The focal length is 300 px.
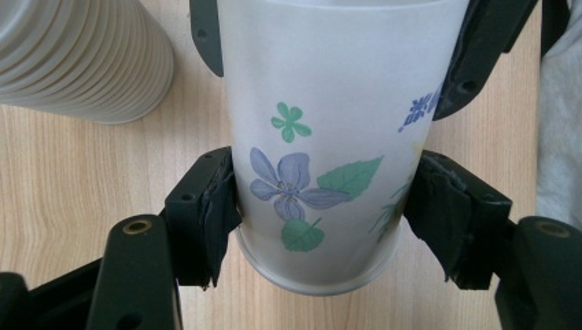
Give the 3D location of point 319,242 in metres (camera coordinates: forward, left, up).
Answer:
(0.075, -0.007, -0.019)

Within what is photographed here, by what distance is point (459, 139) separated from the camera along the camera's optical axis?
18.8 cm

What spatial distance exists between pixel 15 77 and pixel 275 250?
97 mm

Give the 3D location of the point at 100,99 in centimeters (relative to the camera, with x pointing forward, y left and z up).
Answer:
(13.4, 8.6, 3.0)

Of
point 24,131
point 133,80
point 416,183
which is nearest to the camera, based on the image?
point 416,183

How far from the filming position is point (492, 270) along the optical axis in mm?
64

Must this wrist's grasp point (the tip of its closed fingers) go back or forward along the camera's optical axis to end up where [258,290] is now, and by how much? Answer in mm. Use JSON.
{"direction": "forward", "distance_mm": 72}

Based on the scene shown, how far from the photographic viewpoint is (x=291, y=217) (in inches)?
2.82

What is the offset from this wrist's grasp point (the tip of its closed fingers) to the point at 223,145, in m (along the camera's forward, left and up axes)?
(0.069, 0.051, 0.014)

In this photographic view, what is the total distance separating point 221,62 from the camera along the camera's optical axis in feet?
0.25

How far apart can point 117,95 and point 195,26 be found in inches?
3.56

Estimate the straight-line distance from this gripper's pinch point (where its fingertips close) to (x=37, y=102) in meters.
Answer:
0.11

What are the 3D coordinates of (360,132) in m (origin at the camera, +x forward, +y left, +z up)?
(0.058, -0.013, 0.006)

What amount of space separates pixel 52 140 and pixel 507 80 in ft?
0.93

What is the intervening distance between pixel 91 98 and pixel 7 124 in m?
0.09

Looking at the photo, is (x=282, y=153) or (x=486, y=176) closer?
(x=282, y=153)

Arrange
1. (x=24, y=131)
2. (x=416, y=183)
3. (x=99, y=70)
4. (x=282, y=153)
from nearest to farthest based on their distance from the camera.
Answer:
(x=282, y=153) → (x=416, y=183) → (x=99, y=70) → (x=24, y=131)

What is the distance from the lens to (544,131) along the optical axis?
7.34 inches

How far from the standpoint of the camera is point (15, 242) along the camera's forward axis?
177mm

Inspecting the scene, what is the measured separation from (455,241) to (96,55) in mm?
132

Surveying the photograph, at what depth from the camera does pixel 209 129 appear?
0.593 feet

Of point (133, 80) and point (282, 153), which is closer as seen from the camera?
point (282, 153)

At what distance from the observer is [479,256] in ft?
0.21

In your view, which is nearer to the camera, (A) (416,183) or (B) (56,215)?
(A) (416,183)

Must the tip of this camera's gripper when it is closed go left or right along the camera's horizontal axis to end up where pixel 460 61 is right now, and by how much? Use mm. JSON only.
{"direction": "right", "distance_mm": 29}

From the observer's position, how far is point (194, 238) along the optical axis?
0.06 m

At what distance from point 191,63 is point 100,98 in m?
0.06
